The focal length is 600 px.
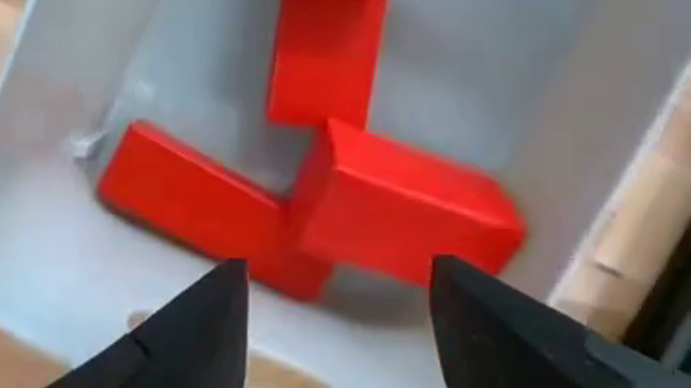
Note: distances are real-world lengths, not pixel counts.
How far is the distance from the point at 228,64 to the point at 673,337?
7.10 inches

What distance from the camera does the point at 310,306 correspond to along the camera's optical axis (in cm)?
20.5

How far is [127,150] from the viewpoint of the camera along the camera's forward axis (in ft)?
0.579

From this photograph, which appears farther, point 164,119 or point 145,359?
point 164,119

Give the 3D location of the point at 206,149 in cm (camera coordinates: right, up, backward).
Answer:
(-4.6, 1.5, -19.2)

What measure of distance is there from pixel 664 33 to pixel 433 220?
77 mm

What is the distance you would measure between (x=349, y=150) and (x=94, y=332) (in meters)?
0.081

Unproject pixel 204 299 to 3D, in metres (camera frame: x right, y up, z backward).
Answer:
(-0.021, -0.015, -0.084)

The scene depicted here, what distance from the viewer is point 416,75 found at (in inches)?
7.80

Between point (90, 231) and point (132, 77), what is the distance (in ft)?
0.170

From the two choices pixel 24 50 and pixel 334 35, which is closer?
pixel 24 50

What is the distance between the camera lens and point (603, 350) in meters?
0.072

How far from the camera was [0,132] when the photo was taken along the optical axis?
11.1cm

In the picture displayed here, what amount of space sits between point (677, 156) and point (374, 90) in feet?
0.364

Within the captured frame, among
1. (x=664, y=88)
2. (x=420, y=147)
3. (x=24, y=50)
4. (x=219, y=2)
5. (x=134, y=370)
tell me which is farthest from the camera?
(x=420, y=147)

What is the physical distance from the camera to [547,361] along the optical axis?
0.228ft

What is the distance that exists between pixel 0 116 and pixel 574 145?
0.150 metres

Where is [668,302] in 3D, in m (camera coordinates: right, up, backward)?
(0.115, -0.039, -0.224)

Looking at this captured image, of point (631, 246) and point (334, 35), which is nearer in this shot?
point (334, 35)

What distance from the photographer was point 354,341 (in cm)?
20.1

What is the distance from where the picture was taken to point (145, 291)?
0.156 metres

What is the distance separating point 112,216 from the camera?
183 millimetres

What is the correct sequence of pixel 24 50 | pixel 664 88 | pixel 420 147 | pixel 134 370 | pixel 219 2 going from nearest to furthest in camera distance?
pixel 134 370 → pixel 24 50 → pixel 664 88 → pixel 219 2 → pixel 420 147
